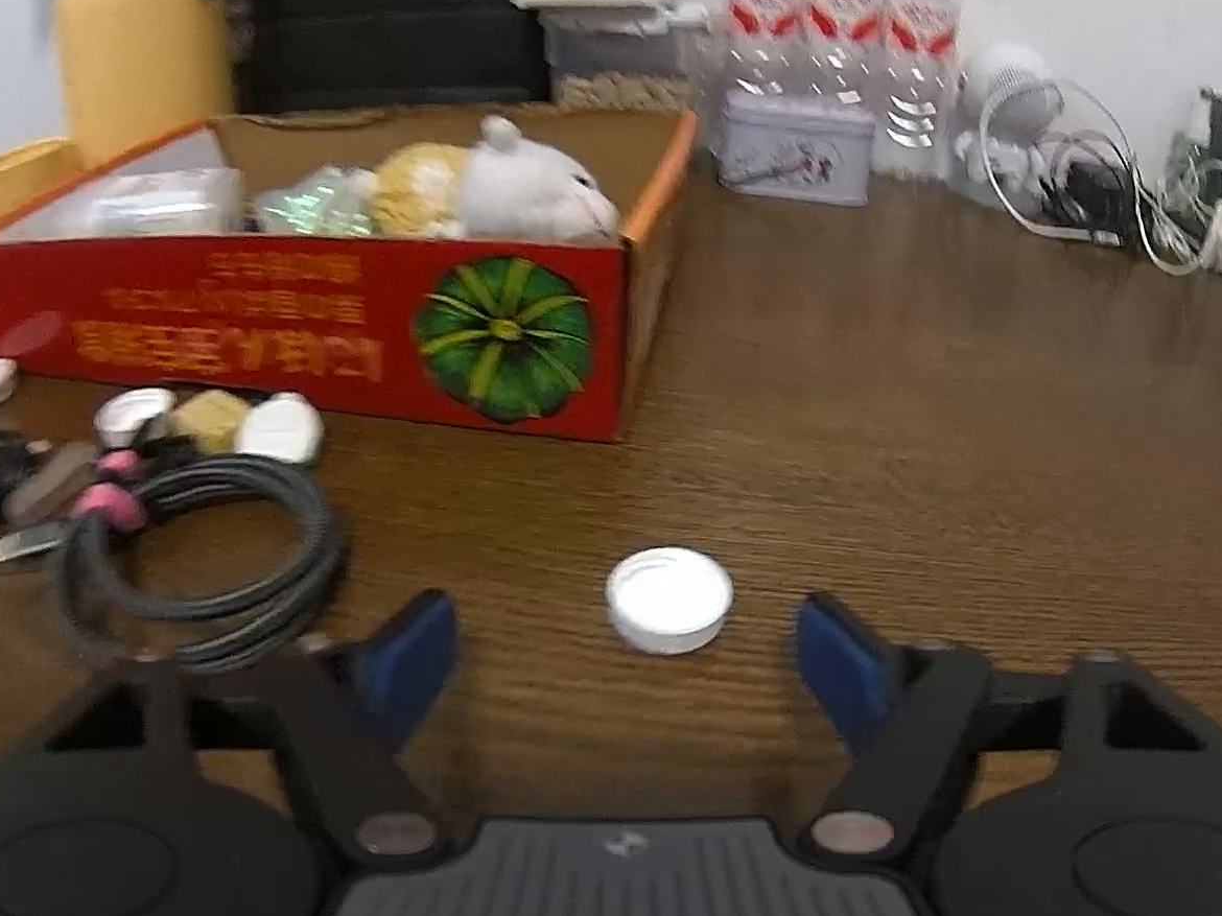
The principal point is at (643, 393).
What are the camera-frame x, y, z coordinates of the plastic bottle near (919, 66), in millimeters? The axes are x right, y down, z forward.
(224, -273, 525)
